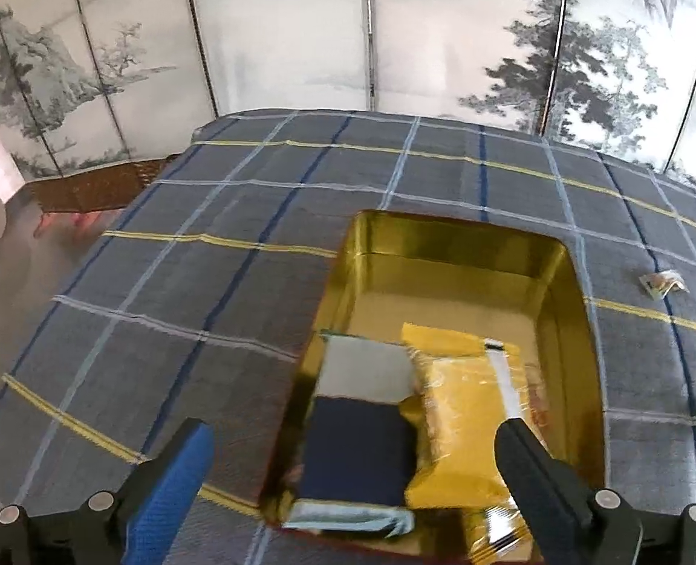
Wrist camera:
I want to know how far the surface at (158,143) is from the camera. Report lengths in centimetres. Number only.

123.0

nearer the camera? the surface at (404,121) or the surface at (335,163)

surface at (335,163)

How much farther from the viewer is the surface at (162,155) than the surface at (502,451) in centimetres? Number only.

118.3

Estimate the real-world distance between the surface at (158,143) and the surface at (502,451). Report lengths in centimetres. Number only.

149.6

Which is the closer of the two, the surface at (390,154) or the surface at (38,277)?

surface at (390,154)

